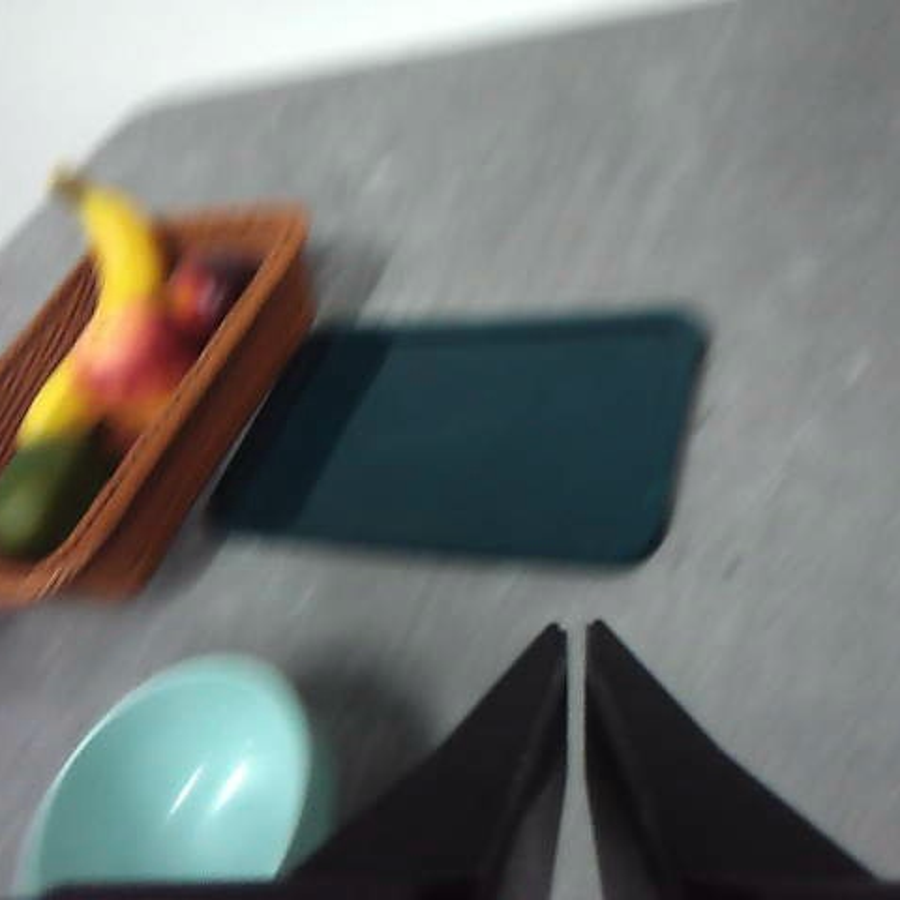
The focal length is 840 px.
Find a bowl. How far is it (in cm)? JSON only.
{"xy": [165, 777], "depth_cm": 36.1}
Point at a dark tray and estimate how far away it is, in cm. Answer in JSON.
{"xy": [465, 460], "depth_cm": 44.2}
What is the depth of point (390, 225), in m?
0.61
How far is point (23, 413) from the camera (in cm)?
54.7
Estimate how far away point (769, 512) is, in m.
0.37
